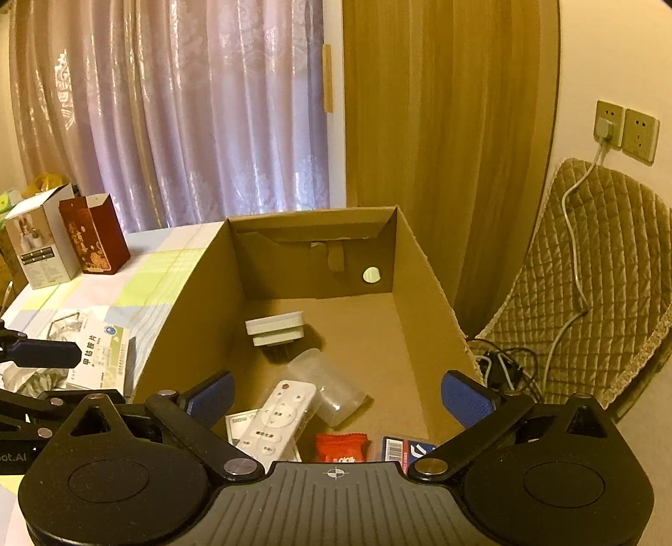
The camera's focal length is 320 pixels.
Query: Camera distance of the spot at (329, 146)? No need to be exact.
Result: Around 124 cm.
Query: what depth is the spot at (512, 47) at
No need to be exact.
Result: Around 49 cm.
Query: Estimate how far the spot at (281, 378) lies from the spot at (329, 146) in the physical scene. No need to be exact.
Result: Around 111 cm.
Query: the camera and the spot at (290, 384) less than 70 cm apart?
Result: Yes.
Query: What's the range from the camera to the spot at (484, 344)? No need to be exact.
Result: Around 75 cm.
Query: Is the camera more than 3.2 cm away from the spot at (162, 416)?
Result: Yes.
